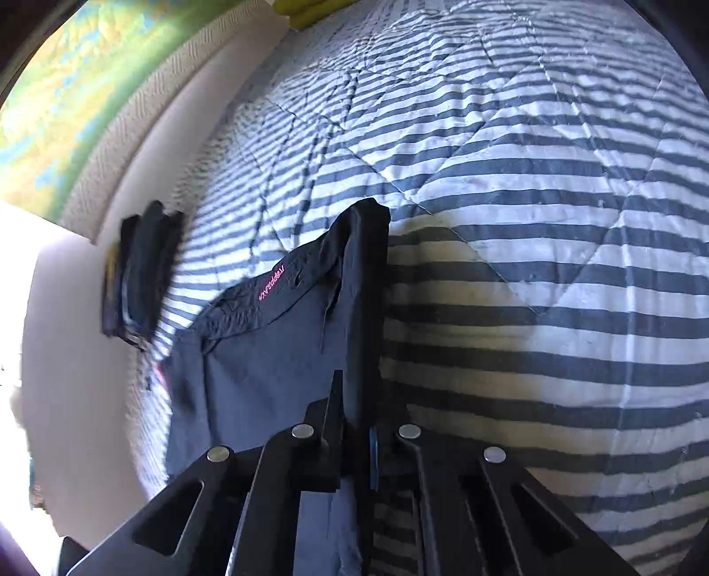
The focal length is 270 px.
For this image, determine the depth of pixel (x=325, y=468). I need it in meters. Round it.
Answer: About 0.07 meters from the camera.
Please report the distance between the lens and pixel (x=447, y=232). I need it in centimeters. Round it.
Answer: I'd say 15 centimeters.
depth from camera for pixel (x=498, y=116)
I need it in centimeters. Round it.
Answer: Close to 14 centimeters.
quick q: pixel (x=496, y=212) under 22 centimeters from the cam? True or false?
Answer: true
